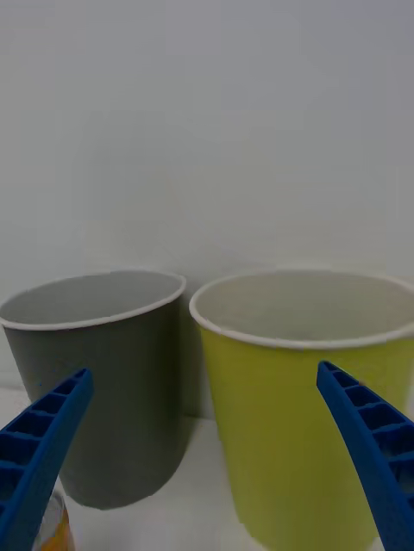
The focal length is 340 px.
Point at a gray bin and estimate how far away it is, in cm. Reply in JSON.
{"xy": [131, 435], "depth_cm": 35.0}
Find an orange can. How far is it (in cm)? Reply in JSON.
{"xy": [55, 530], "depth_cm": 21.1}
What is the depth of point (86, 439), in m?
0.337
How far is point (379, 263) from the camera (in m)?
0.362
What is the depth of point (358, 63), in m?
0.319
